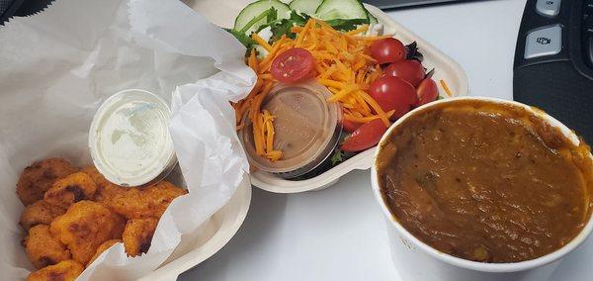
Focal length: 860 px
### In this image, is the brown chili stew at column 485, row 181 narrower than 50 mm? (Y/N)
N

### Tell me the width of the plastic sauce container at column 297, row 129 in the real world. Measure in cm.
6 cm

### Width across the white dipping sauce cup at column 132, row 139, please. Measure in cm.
6 cm

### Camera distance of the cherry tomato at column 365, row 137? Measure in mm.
528 mm

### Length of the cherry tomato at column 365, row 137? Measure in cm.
3 cm

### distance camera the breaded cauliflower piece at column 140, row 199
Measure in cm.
53 cm

